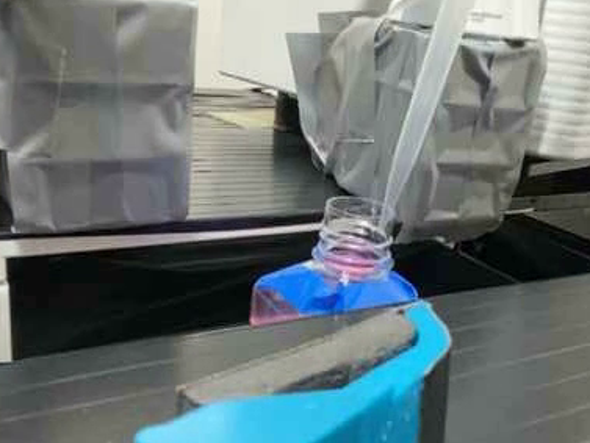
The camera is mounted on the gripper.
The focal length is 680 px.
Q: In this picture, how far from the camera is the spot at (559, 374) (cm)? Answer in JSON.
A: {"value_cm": 25.7}
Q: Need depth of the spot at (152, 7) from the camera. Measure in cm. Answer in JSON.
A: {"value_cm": 33.5}
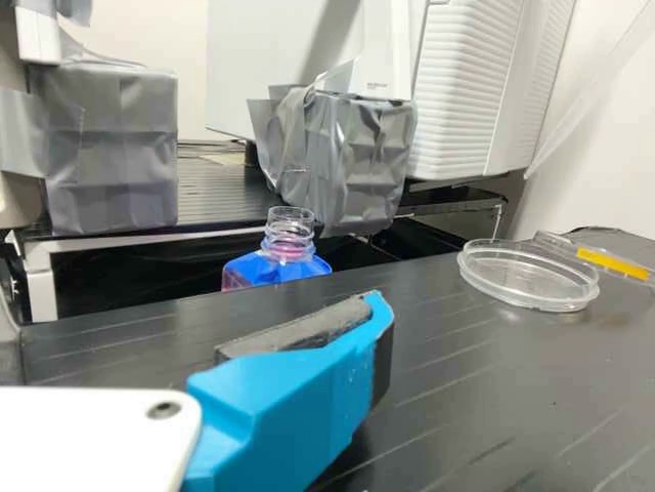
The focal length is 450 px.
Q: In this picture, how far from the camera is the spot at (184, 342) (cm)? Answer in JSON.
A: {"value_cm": 21.4}
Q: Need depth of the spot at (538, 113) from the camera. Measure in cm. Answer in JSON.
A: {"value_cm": 64.4}
